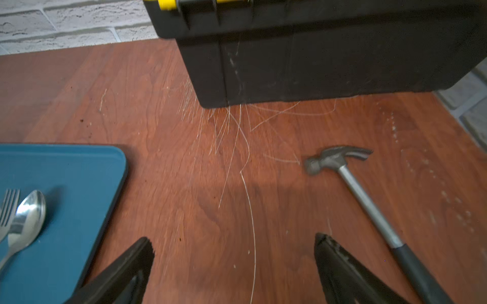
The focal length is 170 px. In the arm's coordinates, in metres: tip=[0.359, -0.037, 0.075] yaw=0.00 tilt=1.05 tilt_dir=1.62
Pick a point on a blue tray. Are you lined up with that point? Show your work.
Blue tray: pixel (78, 175)
Where the gripper would land if lowered vertically: (244, 255)
Offset right in the image ≈ -0.197 m
Offset up in the image ≈ 0.076 m
Image right, in the arm's axes = (cos(yaw), sin(yaw)) = (cos(0.00), sin(0.00)) = (1.000, 0.000)
Image up, in the arm's axes = (-sin(yaw), cos(yaw)) = (0.000, 1.000)
Move = offset right · image right + offset up · image up = -0.197 · (1.000, 0.000) + 0.076 · (0.000, 1.000) = (-0.197, 0.076) m
Goal = tip + move = (0.359, -0.037) + (-0.197, 0.076) = (0.162, 0.039) m
Distance to move = √((-0.197)² + 0.076²) = 0.211 m
Lined up (within 0.02 m)? 0.211 ≥ 0.02, so no
